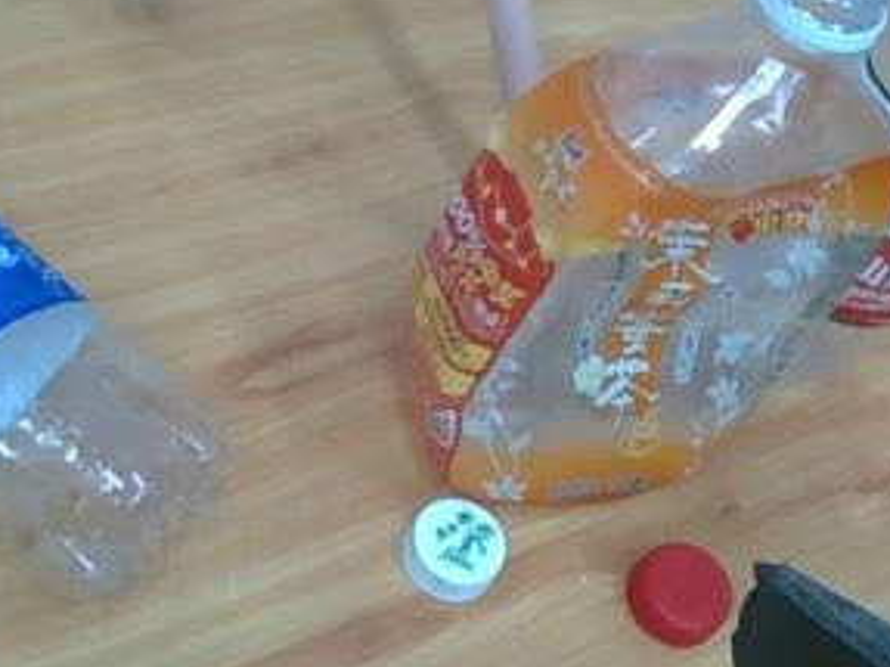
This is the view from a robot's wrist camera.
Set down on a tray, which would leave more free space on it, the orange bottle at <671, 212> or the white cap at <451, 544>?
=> The white cap
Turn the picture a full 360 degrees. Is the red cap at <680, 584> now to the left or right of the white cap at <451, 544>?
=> Right
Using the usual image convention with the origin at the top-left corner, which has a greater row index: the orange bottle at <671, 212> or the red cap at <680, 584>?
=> The red cap
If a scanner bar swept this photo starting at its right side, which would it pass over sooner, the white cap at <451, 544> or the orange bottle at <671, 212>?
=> The orange bottle
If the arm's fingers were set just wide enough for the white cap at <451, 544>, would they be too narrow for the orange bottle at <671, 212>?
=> Yes
